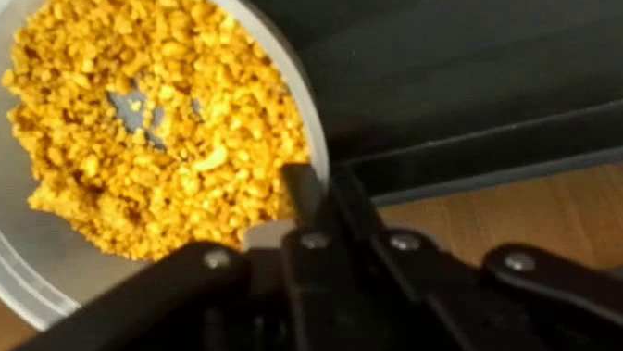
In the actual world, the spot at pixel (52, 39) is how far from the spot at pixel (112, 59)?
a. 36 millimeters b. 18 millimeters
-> b.
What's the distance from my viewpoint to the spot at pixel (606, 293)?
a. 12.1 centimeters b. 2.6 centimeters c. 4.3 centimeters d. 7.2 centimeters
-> a.
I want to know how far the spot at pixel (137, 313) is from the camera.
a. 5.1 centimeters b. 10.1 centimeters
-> b.
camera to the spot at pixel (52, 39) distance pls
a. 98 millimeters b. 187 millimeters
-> b.
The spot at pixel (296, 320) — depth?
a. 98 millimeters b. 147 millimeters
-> a.
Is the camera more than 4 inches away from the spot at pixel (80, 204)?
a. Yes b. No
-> a.
